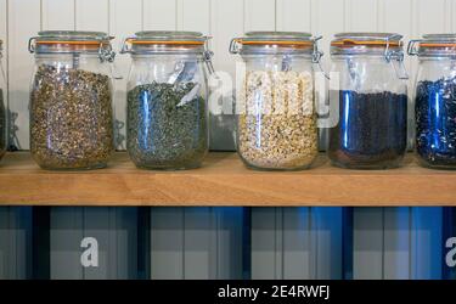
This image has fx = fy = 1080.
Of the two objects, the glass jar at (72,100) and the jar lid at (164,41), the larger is the glass jar.
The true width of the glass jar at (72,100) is 0.11m.
